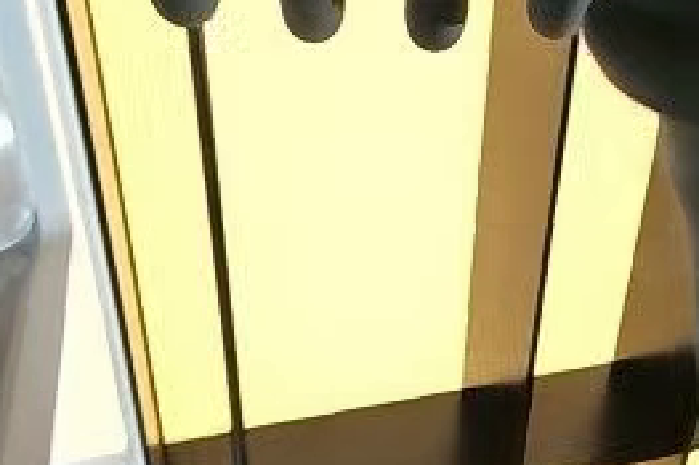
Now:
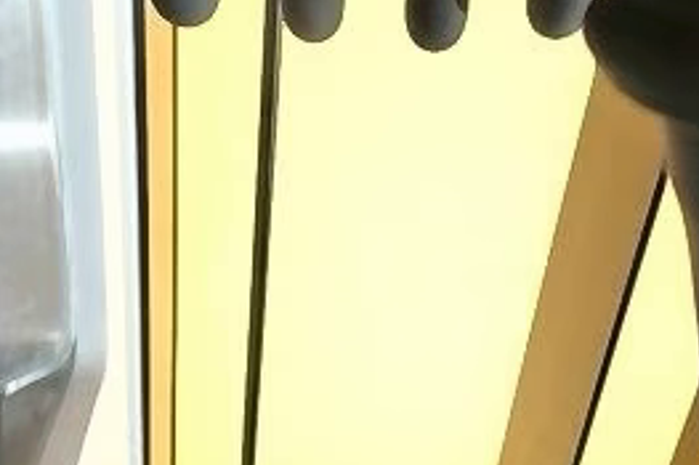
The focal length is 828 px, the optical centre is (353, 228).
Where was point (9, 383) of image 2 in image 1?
out of view
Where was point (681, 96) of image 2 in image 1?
on the gripper
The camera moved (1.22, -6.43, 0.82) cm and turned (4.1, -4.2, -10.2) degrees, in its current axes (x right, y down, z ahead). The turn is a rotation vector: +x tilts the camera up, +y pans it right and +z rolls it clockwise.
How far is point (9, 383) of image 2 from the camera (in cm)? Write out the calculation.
In image 1: out of view, so can't triangulate
Estimated depth ≈ 40.5 cm
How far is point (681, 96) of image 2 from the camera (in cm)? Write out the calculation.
In image 1: it moves with the camera, so can't triangulate
Estimated depth ≈ 6.3 cm
